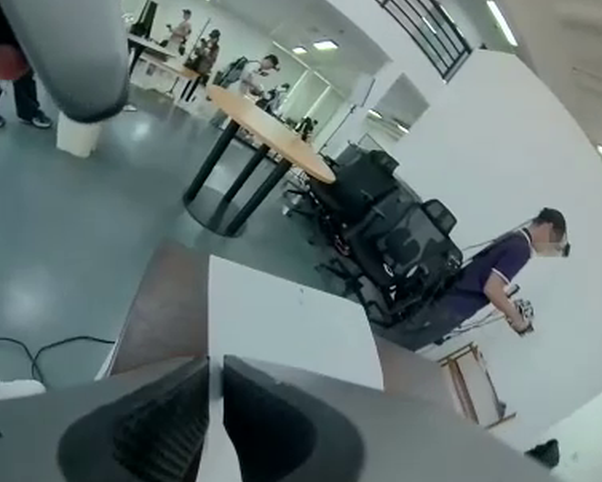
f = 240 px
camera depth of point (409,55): 3205 millimetres
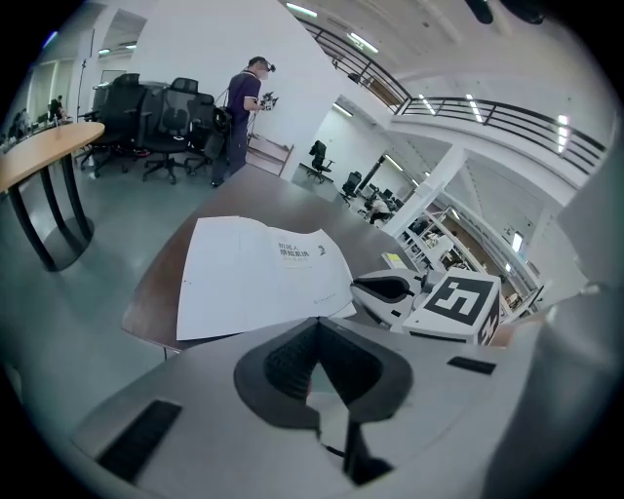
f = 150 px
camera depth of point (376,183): 5638 millimetres
